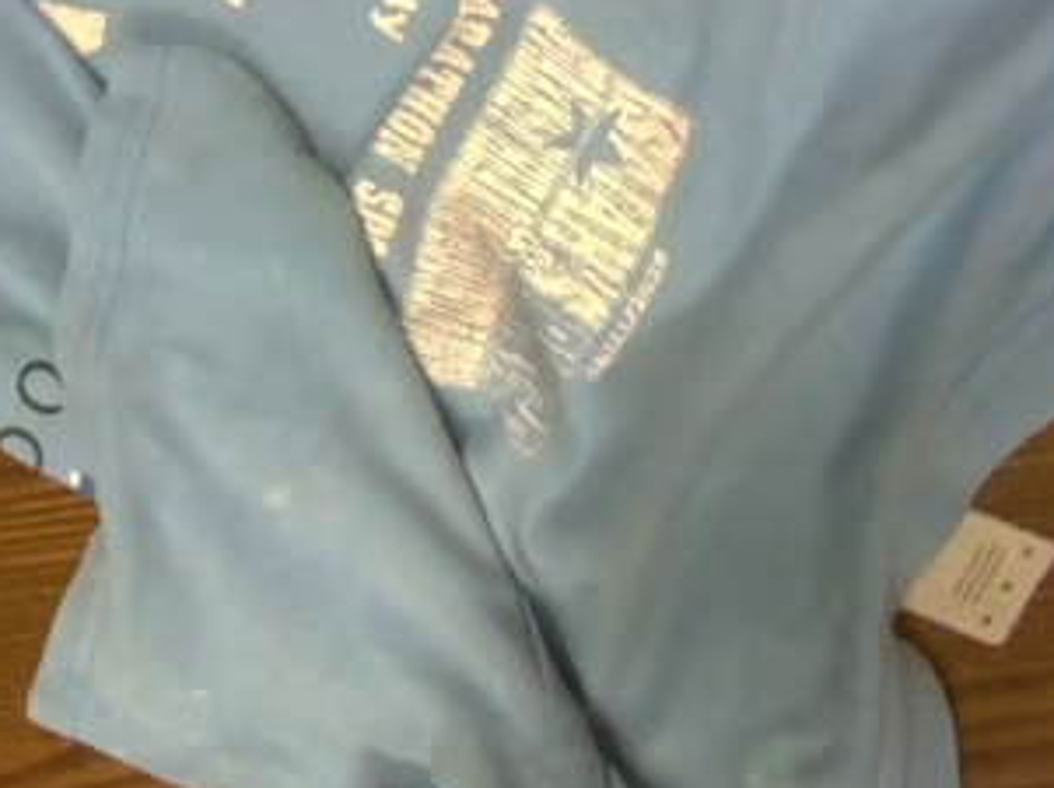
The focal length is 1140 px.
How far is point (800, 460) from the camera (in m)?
0.259
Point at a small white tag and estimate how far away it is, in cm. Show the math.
Pixel: (971, 593)
Opposite edges: (949, 628), (1013, 528)
Apparent size = sqrt((1013 - 949)^2 + (628 - 528)^2) = 119 px
Physical size ≈ 2.6 cm
Depth = focal length * physical size / apparent size = 1140 * 2.6 / 119 = 24.9 cm
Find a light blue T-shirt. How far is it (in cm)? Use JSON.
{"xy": [527, 257], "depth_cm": 26.7}
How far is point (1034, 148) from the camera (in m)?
0.232
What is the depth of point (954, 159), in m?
0.237
